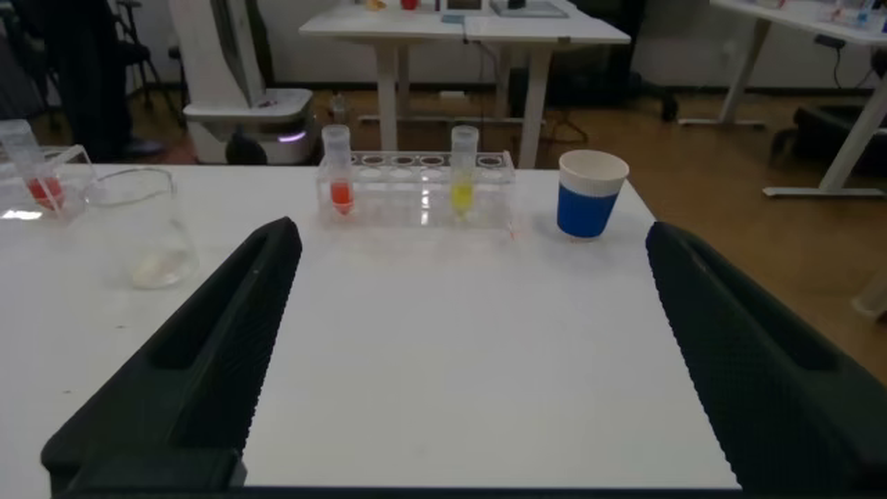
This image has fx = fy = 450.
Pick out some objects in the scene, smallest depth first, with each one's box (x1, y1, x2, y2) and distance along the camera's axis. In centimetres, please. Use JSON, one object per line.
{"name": "white table", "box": [0, 166, 736, 499], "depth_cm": 41.5}
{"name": "clear glass beaker", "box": [85, 168, 198, 288], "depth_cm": 42.5}
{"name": "test tube", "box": [450, 126, 480, 216], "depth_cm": 49.7}
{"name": "blue and white cup", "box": [557, 150, 629, 238], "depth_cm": 50.2}
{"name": "test tube", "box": [322, 125, 353, 215], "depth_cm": 50.8}
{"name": "test tube", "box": [0, 121, 64, 212], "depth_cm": 55.6}
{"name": "clear test tube rack", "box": [316, 151, 516, 231], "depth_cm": 56.8}
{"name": "white table", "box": [299, 0, 631, 169], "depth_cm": 159.4}
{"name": "white robot base", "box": [184, 89, 317, 165], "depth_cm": 221.2}

